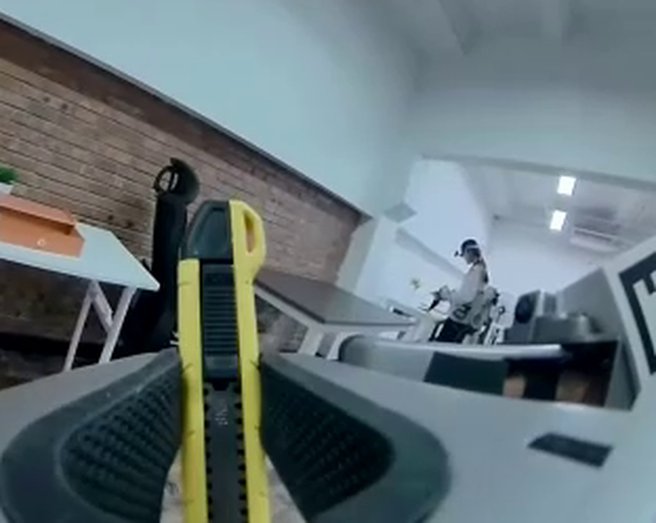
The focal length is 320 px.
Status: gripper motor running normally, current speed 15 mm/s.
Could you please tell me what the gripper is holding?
A yellow and black utility knife
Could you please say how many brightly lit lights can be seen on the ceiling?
There are two lit ceiling lights.
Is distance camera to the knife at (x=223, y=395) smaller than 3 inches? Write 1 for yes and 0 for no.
0
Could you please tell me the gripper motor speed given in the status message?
15 mm/s
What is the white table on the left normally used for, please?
Putting things on
